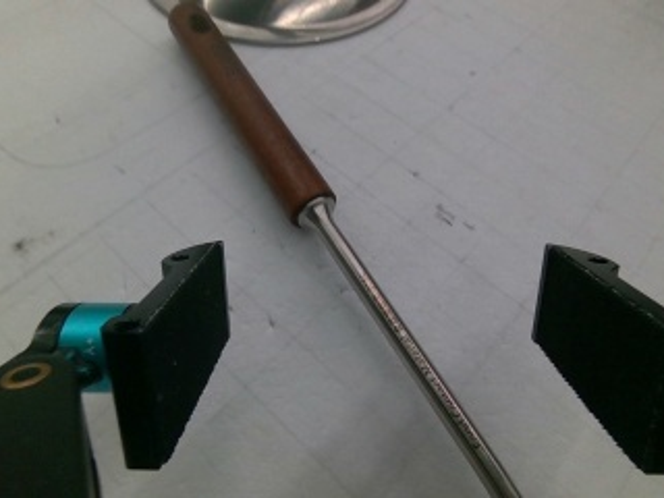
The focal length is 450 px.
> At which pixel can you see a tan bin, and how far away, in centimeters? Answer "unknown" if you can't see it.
unknown
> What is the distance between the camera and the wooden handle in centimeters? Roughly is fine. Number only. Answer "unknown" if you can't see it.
16
